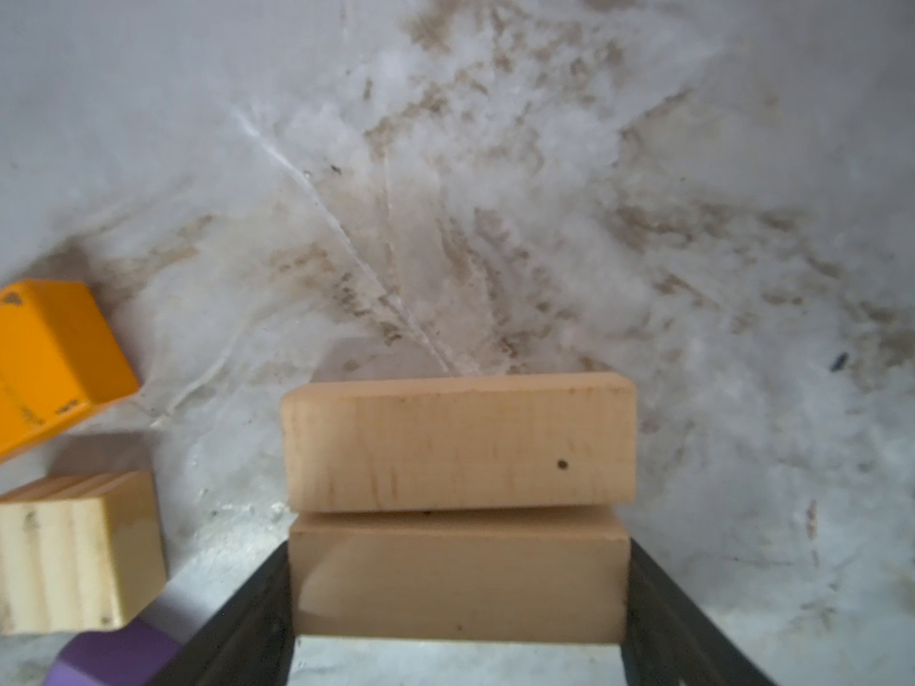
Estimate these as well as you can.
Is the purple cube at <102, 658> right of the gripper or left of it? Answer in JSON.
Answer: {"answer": "left"}
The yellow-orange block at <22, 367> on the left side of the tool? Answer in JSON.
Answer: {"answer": true}
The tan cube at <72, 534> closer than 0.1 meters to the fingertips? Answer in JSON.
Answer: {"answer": true}
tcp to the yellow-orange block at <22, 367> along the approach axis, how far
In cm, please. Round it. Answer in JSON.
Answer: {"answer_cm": 1}
